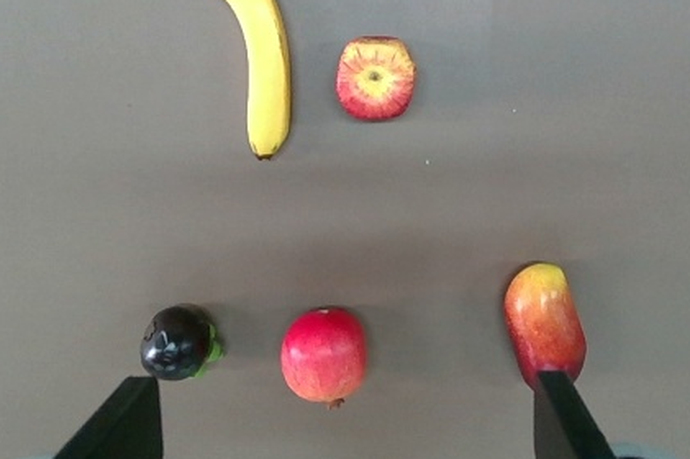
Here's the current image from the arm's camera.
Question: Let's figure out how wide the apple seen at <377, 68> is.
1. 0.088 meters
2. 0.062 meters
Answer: 2

